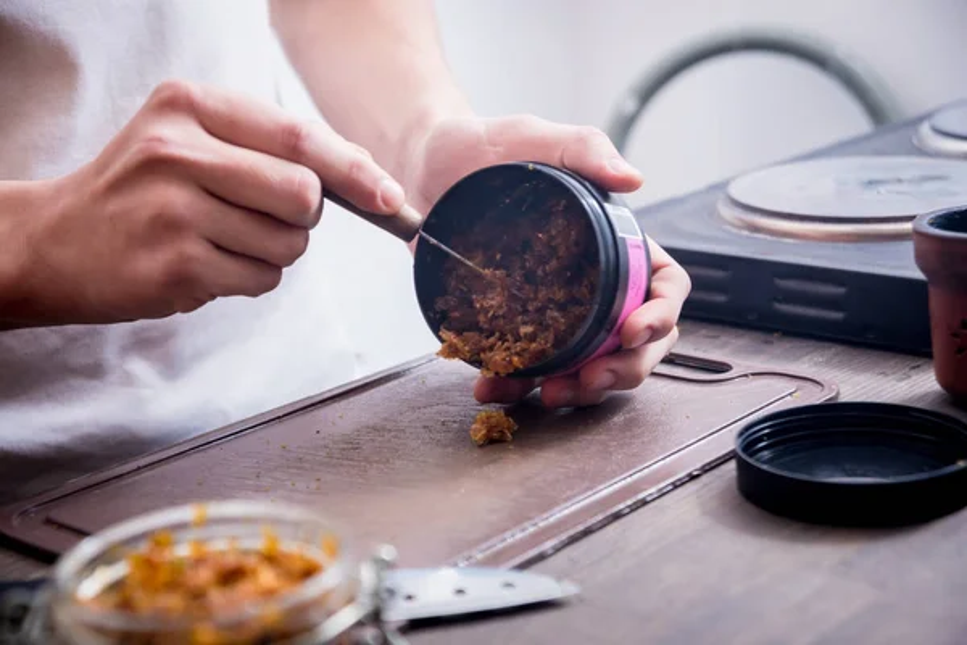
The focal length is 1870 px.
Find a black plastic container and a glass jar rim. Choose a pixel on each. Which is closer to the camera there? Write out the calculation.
Black plastic container: at (534, 191), depth ≈ 73.7 cm
Glass jar rim: at (190, 520), depth ≈ 54.8 cm
Comparison: 54.8 < 73.7
Answer: glass jar rim
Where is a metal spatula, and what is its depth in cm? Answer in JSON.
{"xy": [402, 228], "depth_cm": 70.9}
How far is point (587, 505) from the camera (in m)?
0.65
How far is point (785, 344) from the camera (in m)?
0.82
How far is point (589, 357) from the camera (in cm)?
72.5
